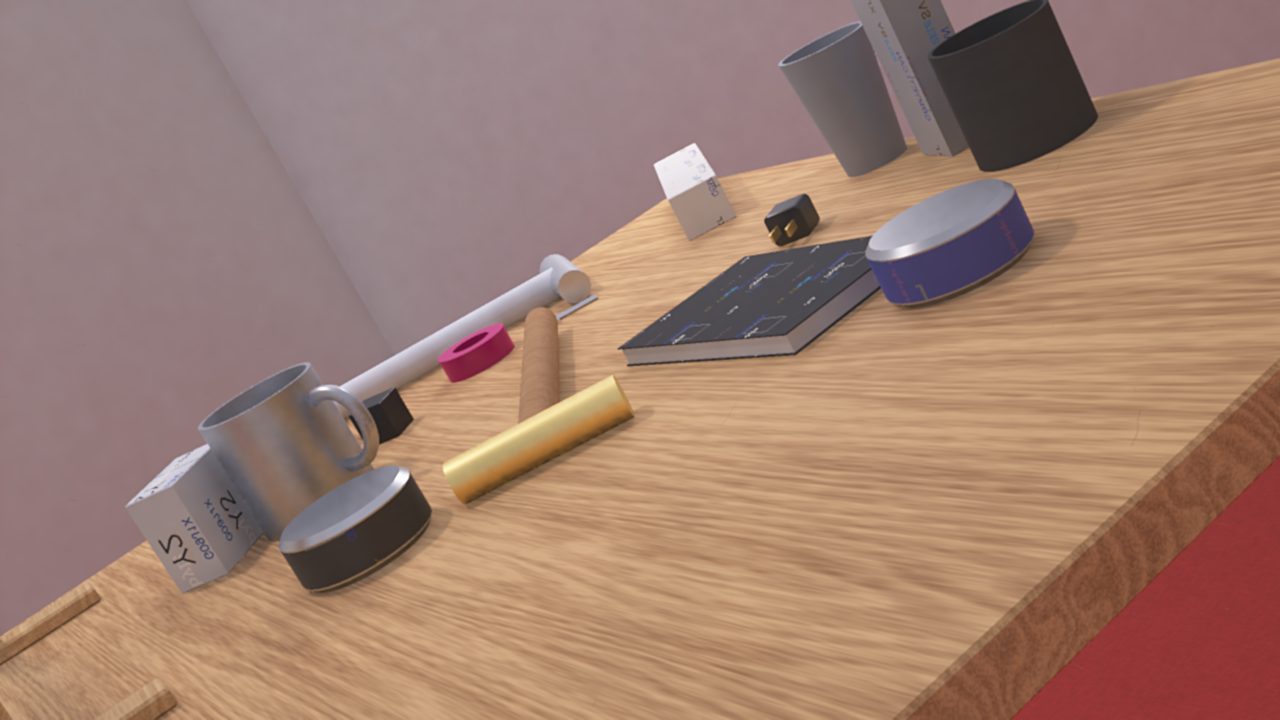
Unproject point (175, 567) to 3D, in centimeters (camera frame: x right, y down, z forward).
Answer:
(-30.4, 13.6, 101.3)

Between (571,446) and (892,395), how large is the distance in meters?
0.23

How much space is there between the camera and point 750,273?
0.99 meters

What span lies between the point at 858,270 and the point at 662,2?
359.6 cm

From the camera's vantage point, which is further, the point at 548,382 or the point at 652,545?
the point at 548,382

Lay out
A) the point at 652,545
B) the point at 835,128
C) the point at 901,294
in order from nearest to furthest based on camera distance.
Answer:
the point at 652,545 < the point at 901,294 < the point at 835,128

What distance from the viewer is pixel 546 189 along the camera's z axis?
15.437 feet

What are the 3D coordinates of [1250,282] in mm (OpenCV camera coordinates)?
(250, -32, 634)

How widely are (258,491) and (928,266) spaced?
0.47 meters

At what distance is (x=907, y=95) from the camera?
1.08 meters

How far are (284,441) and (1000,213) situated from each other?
18.82 inches

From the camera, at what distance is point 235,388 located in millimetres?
4434

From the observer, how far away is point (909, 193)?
3.396ft

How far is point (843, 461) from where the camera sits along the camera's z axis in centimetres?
67.4

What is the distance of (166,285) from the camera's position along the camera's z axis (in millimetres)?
4333

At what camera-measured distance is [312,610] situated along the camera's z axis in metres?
0.85
